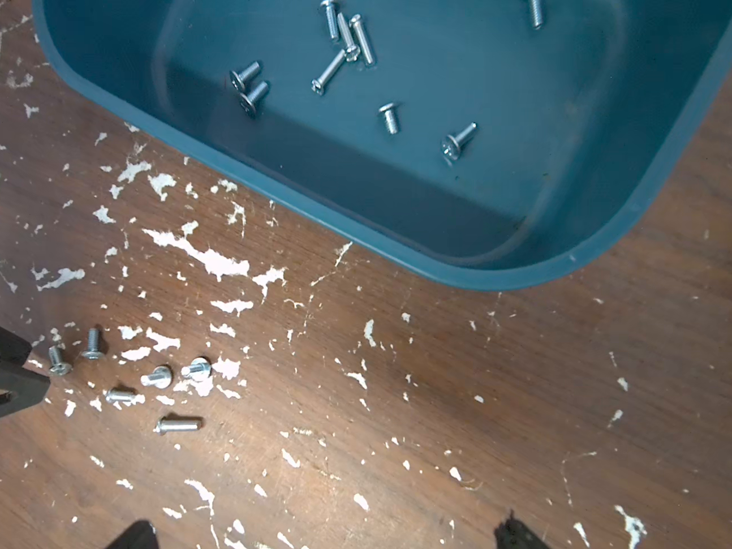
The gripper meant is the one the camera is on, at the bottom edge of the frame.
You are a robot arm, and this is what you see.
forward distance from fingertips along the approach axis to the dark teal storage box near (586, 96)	0.135 m
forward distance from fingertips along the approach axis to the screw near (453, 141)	0.131 m
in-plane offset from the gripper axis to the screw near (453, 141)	0.059 m right / 0.082 m up
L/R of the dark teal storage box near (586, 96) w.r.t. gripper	right
